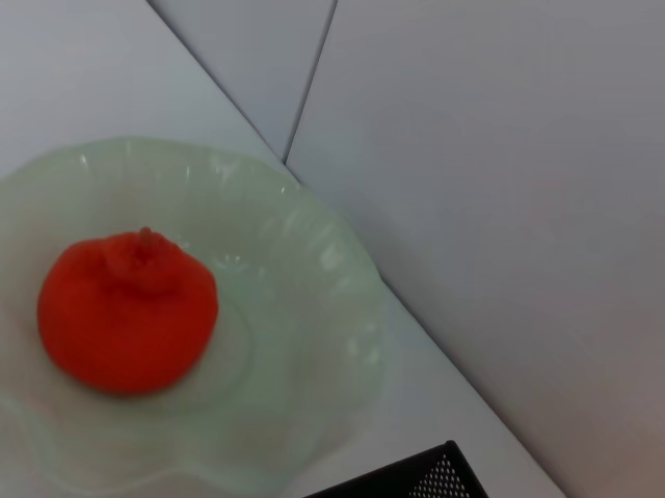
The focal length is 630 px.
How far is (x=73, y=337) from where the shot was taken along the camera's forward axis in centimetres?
29.4

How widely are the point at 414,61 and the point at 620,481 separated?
258 mm

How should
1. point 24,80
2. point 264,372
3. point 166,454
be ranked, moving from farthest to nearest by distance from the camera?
point 24,80
point 264,372
point 166,454

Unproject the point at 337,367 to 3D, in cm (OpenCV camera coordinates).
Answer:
(-0.1, 6.8, 36.6)

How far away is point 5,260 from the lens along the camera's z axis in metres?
0.316

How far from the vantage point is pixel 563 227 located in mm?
321

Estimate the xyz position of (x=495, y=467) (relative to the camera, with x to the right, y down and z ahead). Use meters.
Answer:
(0.090, 0.125, 0.365)

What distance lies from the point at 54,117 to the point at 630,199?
1.245 feet

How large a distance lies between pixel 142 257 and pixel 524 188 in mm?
196

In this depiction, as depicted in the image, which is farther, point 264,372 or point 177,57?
point 177,57

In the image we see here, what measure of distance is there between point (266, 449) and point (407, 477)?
0.118 meters

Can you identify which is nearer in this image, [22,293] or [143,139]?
[22,293]

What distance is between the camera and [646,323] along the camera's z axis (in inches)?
11.90

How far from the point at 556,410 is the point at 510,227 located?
0.108 m

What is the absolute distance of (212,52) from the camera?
1.758 feet

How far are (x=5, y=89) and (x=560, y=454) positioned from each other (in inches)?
17.54

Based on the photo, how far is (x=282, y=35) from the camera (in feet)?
1.488

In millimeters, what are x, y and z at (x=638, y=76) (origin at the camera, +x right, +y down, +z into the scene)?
(128, -75, 272)

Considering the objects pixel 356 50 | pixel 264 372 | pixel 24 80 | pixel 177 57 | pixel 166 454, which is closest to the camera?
pixel 166 454

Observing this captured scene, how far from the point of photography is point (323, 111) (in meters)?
0.441

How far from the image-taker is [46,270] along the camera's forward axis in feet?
1.098

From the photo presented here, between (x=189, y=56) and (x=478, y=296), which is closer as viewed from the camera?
(x=478, y=296)

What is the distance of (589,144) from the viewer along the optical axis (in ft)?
0.977
